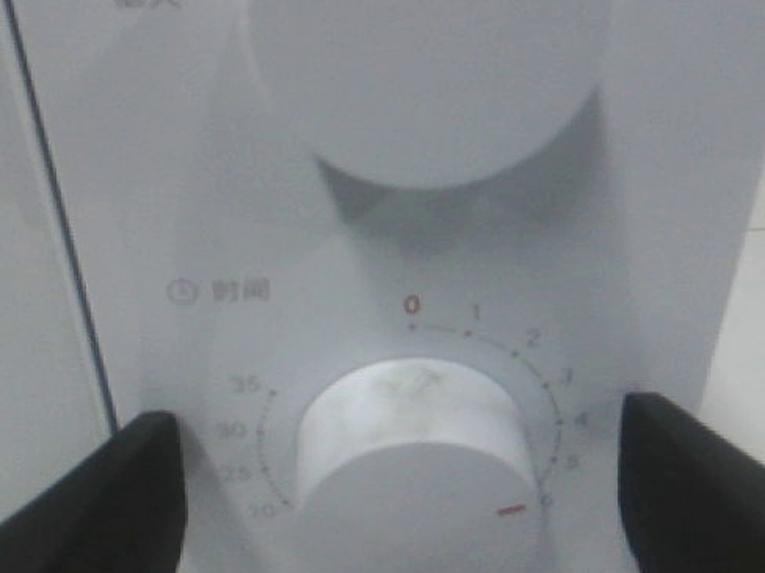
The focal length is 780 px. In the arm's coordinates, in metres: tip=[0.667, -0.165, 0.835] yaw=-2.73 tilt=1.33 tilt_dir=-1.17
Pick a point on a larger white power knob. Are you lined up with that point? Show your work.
Larger white power knob: pixel (430, 30)
Where the gripper would land if lowered vertically: (423, 516)
Offset right in the image ~ -0.007 m
Offset up in the image ~ 0.002 m
Image right, in the arm's axes = (cos(yaw), sin(yaw)) = (cos(-2.73), sin(-2.73)) = (-0.916, -0.400)
Image up, in the arm's axes = (-sin(yaw), cos(yaw)) = (0.400, -0.916)
Move = offset right * image right + offset up * image up = -0.007 * (-0.916, -0.400) + 0.002 * (0.400, -0.916) = (0.007, 0.001) m
New position = tip + move = (0.667, -0.165) + (0.007, 0.001) = (0.674, -0.164) m
Length of the move = sqrt(0.007**2 + 0.001**2) = 0.007 m
Lined up (within 0.02 m)? 0.007 < 0.02, so yes
